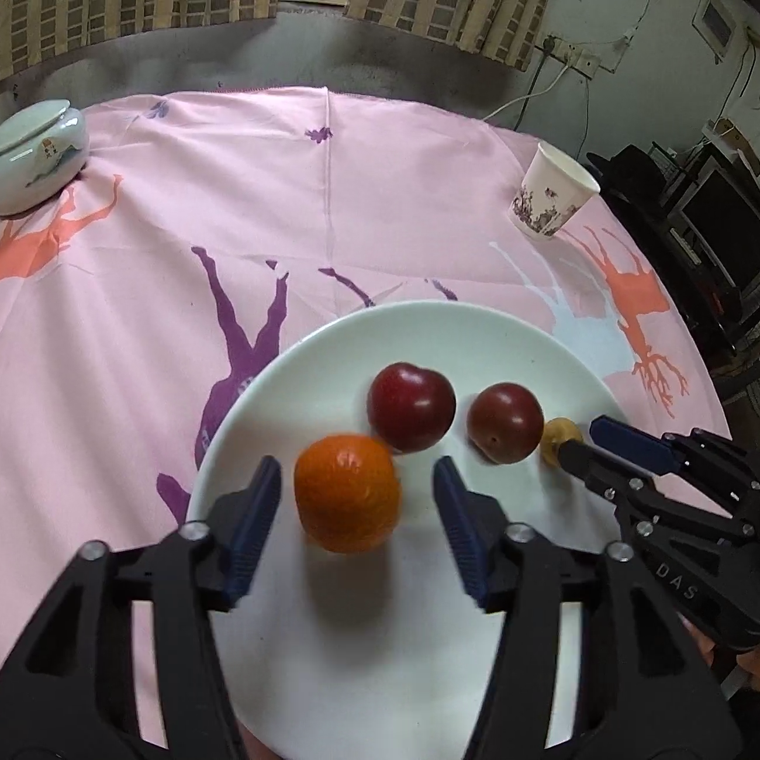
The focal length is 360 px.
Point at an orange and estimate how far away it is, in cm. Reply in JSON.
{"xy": [347, 489], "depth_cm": 11.6}
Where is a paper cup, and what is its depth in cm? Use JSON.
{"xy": [558, 186], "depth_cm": 25.0}
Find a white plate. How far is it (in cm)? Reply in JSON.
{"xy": [363, 655], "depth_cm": 12.1}
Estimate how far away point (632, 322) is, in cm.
27.0
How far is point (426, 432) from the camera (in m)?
0.151
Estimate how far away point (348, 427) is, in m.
0.167
